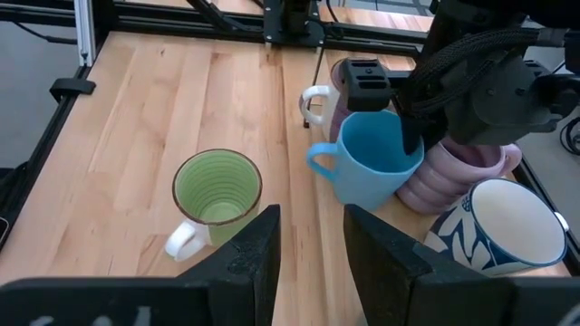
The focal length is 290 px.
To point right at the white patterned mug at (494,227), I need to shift 6.8in right and 3.4in down.
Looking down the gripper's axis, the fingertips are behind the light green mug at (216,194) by 9.1in.
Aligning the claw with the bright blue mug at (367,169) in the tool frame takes 2.7in right and 2.1in down.
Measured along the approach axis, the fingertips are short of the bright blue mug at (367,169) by 7.0in.
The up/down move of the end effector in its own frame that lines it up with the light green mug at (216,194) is 4.2in down.
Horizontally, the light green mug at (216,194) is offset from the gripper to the left.
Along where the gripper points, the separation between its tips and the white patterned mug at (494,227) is 5.0in.
